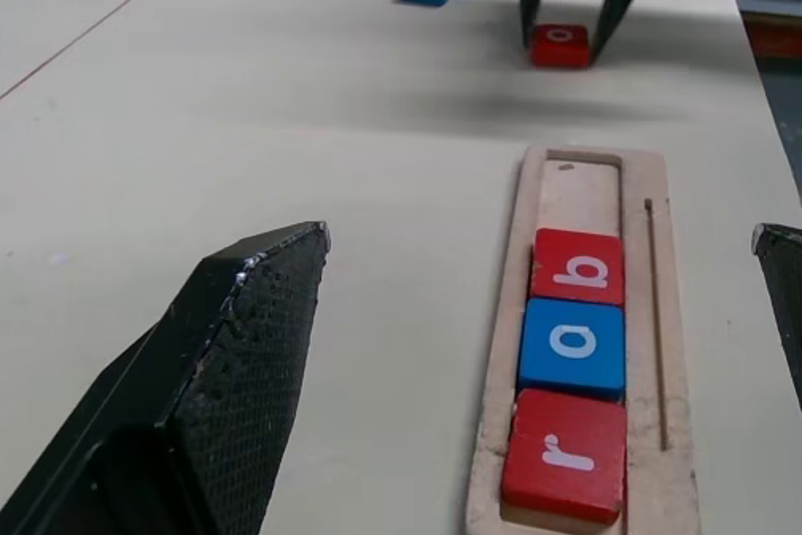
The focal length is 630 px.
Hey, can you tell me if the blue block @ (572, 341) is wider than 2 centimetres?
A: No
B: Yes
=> B
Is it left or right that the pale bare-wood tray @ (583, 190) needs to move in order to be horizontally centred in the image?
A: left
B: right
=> A
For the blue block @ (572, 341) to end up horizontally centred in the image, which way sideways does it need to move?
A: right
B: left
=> B
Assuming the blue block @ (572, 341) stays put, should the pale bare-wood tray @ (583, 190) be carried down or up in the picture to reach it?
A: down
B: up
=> A
